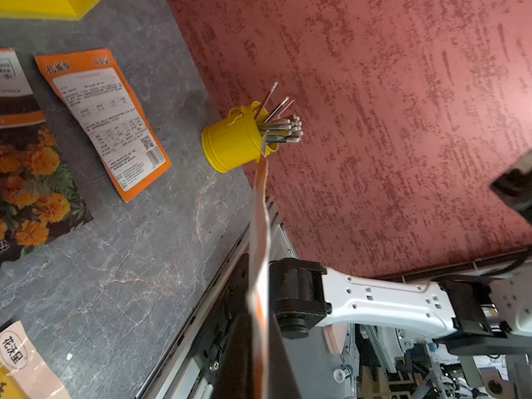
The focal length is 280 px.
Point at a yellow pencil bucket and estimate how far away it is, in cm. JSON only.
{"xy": [231, 138], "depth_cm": 49.9}
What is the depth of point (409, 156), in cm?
59.5
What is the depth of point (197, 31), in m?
0.649
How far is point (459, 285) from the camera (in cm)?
41.6
